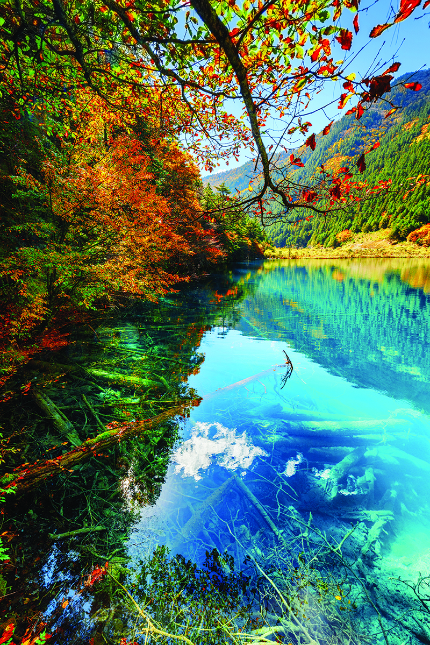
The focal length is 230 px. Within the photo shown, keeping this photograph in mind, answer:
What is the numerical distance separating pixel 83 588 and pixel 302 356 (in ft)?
21.9

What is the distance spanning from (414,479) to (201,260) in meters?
19.8

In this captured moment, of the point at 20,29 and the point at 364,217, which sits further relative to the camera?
the point at 364,217

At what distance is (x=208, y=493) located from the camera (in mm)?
3193

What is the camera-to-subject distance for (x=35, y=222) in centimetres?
447

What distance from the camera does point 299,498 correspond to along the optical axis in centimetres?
308

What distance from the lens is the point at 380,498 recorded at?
10.2ft

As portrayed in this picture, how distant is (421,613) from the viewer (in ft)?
6.65

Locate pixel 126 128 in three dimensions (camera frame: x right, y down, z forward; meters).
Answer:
(-2.33, -5.10, 6.15)

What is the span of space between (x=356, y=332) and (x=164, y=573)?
33.0 ft

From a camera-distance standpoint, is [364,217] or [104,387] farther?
[364,217]

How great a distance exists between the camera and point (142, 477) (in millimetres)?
3404

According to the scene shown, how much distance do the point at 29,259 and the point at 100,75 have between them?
3747 mm

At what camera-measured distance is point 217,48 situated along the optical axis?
2900 mm

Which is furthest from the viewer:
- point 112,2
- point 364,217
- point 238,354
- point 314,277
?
point 364,217

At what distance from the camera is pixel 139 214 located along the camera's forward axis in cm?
645

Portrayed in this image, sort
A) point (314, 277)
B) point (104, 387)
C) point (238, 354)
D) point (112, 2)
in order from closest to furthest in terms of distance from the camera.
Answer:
point (112, 2), point (104, 387), point (238, 354), point (314, 277)

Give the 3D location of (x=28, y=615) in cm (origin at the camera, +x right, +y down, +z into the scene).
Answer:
(-153, 239, 191)

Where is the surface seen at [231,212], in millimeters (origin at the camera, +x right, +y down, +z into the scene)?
(215, -1396, 2965)

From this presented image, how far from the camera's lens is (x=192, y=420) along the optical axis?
456cm

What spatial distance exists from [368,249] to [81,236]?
6721cm

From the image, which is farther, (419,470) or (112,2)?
(419,470)

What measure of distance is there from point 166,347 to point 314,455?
17.1 ft
